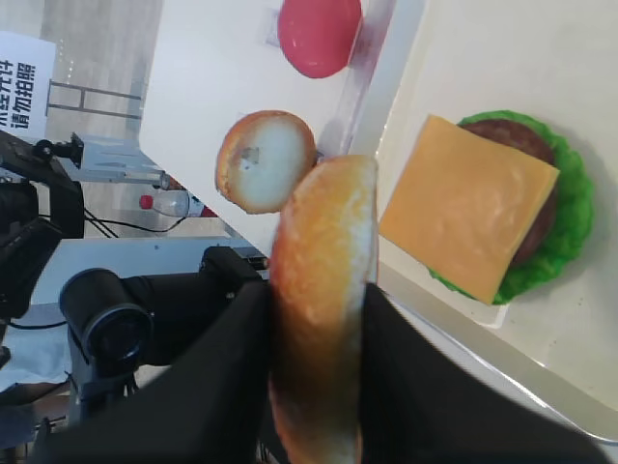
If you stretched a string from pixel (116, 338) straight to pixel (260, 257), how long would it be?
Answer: approx. 19.4 cm
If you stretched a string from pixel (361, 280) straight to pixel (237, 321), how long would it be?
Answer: approx. 2.8 cm
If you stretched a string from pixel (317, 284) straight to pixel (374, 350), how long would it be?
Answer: approx. 2.0 cm
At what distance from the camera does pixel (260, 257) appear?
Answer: approx. 57.9 cm
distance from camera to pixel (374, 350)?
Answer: approx. 9.1 cm
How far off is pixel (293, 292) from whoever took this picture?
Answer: approx. 10.7 cm
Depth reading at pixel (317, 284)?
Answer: approx. 10.4 cm
